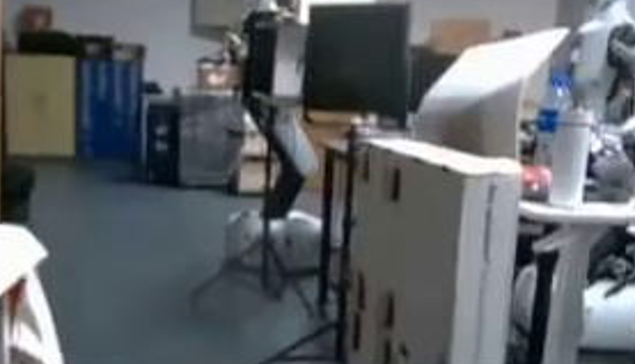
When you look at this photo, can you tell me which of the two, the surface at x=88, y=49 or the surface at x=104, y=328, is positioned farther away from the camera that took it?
surface at x=88, y=49
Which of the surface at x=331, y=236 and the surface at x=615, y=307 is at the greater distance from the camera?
surface at x=331, y=236
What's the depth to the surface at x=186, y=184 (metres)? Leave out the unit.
6.30
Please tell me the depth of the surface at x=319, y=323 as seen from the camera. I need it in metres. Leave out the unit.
3.12
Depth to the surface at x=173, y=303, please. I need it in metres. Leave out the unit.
3.28
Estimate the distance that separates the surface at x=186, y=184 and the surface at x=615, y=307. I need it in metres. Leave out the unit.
4.10
